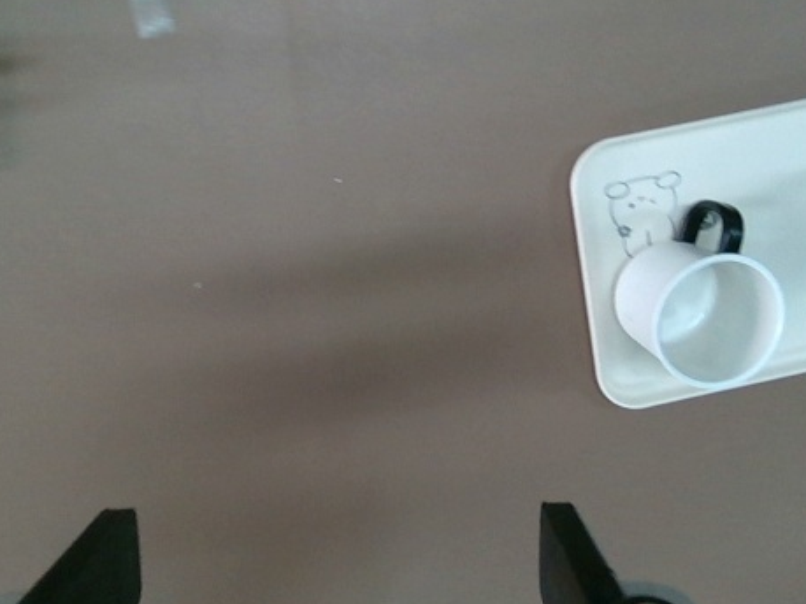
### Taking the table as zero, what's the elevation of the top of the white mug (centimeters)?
About 7.6 centimetres.

